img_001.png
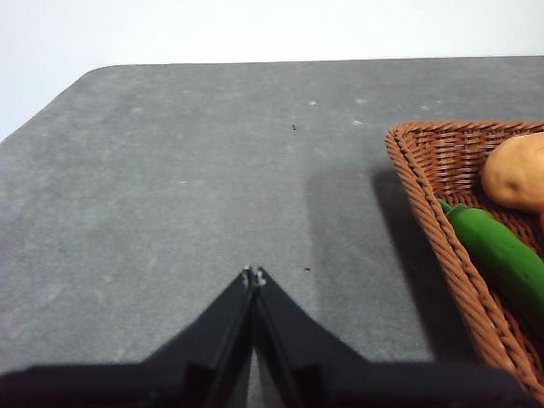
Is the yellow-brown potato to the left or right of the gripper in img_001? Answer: right
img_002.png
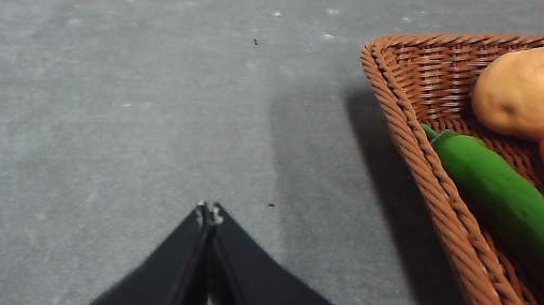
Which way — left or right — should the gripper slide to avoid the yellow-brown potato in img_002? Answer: left
